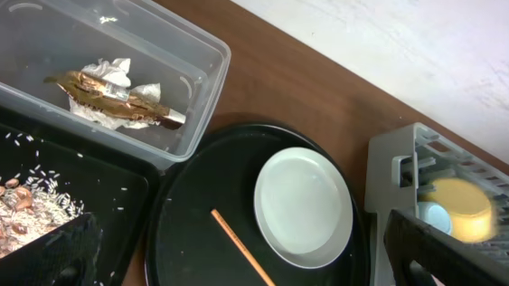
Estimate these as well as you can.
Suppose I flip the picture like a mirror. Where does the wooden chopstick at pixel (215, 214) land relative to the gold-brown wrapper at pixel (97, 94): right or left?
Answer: left
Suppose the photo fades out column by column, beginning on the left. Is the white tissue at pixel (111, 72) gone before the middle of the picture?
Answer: yes
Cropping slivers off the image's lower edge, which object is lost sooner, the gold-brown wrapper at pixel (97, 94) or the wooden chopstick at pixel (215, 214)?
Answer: the wooden chopstick
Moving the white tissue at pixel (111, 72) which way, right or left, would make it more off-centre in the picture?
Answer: left
